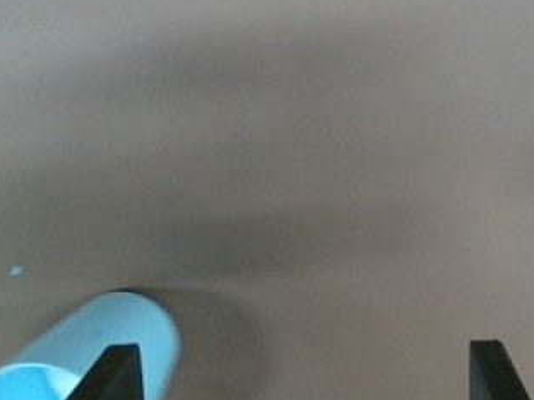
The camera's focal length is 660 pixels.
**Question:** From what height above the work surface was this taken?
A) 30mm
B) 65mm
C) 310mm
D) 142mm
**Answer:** C

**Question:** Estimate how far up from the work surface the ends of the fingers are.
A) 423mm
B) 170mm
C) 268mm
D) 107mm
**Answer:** B

